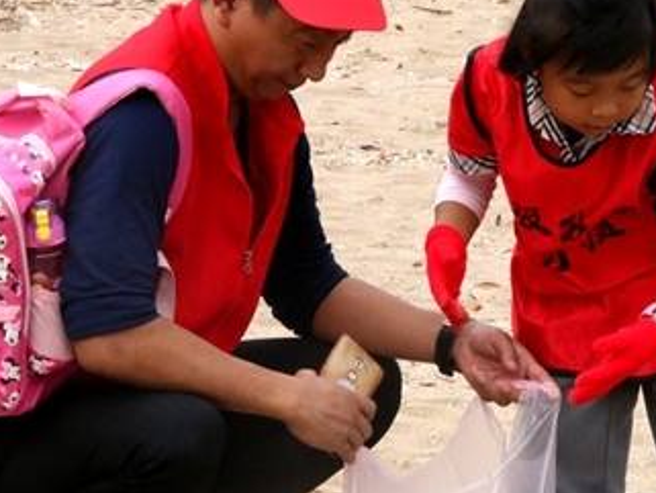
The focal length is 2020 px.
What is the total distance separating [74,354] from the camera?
8.84ft

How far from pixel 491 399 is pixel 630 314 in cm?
23

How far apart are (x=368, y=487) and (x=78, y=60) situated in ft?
17.9

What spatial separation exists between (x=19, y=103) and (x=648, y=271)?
0.89m

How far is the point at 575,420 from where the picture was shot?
9.39 ft

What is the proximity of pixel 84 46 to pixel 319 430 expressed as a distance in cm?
585

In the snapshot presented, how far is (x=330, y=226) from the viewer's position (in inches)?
237

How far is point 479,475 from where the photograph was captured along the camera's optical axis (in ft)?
9.43

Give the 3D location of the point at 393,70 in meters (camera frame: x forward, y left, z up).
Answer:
(8.20, -0.27, 0.71)

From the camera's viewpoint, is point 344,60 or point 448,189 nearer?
point 448,189

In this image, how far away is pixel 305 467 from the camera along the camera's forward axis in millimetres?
2991

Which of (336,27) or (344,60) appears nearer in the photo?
(336,27)

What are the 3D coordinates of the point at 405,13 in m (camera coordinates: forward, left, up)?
(8.91, -0.34, 1.02)

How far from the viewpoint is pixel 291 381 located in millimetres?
2652

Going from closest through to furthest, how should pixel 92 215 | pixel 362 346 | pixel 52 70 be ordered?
pixel 92 215 → pixel 362 346 → pixel 52 70

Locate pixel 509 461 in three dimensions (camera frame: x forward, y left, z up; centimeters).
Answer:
(281, -25, -30)

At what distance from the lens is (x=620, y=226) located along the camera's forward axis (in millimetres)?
2817

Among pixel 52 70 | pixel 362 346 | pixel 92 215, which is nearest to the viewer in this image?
pixel 92 215

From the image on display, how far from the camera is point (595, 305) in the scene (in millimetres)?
2855

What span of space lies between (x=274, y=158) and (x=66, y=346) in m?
0.41

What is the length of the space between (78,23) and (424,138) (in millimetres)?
2113

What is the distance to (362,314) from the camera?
10.2 ft
